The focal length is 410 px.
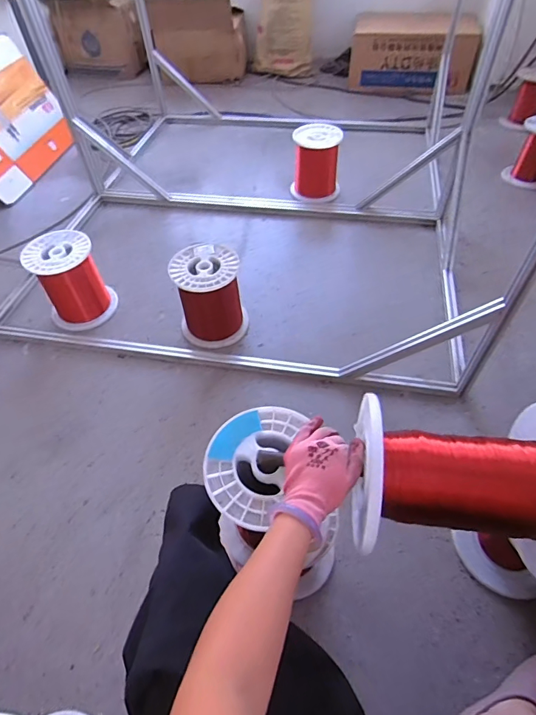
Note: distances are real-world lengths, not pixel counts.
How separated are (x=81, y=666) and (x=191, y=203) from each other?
1.51 m

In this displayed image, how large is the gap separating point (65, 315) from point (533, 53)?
7.504 feet

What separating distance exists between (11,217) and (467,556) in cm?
203.7

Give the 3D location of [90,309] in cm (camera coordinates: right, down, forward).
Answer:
(-56.8, -15.3, 132.3)

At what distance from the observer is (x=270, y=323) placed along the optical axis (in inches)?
50.64

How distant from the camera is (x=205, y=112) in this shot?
7.042ft

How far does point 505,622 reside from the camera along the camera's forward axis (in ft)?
2.58

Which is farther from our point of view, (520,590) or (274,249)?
(274,249)

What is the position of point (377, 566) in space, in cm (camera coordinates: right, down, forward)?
(22.4, 43.0, 85.0)

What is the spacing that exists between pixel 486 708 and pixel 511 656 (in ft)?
0.39

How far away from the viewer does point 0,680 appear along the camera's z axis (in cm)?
76.0

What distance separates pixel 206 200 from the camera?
1.66m

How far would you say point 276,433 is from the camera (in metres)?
0.58

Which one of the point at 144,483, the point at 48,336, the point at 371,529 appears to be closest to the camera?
the point at 371,529

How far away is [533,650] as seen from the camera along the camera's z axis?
0.76 m

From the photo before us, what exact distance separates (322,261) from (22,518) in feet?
3.89

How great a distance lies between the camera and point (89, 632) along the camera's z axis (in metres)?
0.80

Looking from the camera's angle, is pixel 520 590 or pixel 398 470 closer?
pixel 398 470

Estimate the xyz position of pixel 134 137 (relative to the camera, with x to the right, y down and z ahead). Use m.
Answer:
(-0.650, -1.071, 2.018)

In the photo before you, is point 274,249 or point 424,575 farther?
point 274,249

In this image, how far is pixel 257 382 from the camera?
114.5 cm

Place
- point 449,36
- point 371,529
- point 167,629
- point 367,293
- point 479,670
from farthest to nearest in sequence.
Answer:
1. point 449,36
2. point 367,293
3. point 479,670
4. point 371,529
5. point 167,629

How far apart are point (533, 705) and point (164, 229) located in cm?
170.5
